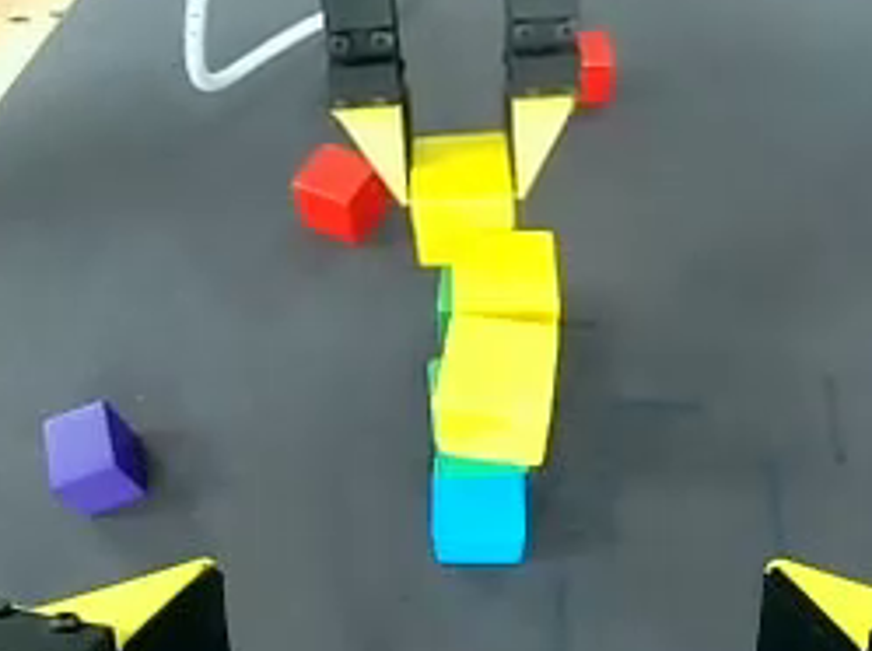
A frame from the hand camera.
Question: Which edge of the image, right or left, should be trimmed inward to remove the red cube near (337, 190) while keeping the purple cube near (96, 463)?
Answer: right

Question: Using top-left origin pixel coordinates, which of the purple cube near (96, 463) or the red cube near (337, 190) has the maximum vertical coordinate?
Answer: the purple cube

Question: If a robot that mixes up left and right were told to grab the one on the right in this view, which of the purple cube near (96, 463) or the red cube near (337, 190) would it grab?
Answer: the purple cube

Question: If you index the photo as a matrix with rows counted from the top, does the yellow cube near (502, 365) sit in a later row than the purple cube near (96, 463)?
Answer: no

